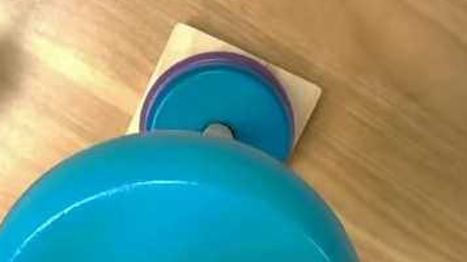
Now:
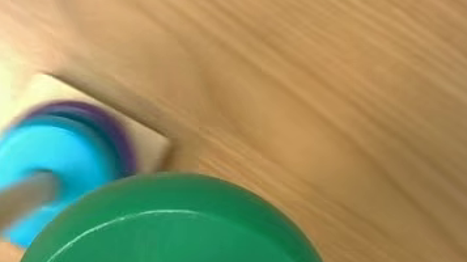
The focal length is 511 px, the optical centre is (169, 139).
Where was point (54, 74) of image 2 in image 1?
[187, 23]
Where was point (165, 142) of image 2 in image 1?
[316, 92]
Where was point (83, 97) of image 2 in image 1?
[230, 47]
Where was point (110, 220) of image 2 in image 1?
moved
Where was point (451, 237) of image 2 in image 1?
out of view
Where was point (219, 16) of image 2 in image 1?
out of view
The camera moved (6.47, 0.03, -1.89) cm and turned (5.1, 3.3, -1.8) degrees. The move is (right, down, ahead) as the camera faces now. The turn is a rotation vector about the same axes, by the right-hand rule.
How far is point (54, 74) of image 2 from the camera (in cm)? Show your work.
Same point in image 1: (187, 23)
Lens distortion: small
With the camera's turn undone = (187, 23) rotated by (-5.1, -3.3, 1.8) degrees = (160, 70)
Parallax in x = 160 - 54 = 106 px
Pixels from centre = 160 - 169 = -9 px
Depth = (focal length * move right - pixels from centre * move ahead) / parallax = (511 * 6.47 - (-9) * (-1.89)) / 106 = (3306.17 - 17.01) / 106 = 3289.16 / 106 = 31.0 cm
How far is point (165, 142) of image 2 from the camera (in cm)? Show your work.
Same point in image 1: (316, 92)
Lens distortion: small
With the camera's turn undone = (316, 92) rotated by (-5.1, -3.3, 1.8) degrees = (285, 142)
Parallax in x = 285 - 165 = 120 px
Pixels from centre = 285 - 169 = 116 px
Depth = (focal length * move right - pixels from centre * move ahead) / parallax = (511 * 6.47 - 116 * (-1.89)) / 120 = (3306.17 - (-219.24)) / 120 = 3525.41 / 120 = 29.4 cm
